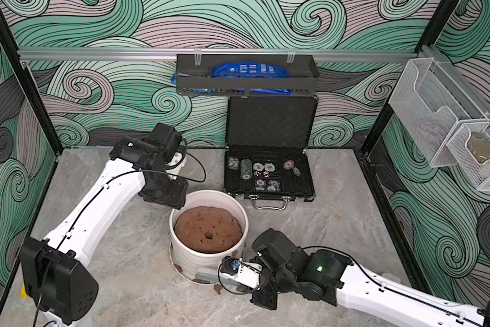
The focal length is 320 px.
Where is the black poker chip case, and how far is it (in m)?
(268, 138), 1.165 m
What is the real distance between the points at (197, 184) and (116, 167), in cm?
59.8
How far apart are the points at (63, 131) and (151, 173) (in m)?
0.780
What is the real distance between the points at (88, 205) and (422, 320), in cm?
50.5
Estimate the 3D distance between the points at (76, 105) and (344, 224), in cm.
97.5
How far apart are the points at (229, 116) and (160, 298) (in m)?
0.627
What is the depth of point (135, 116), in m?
1.180
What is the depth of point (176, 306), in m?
0.858
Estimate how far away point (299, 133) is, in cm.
114.7
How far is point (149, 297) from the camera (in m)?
0.876
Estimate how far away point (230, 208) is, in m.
0.907
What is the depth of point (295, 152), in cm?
117.8
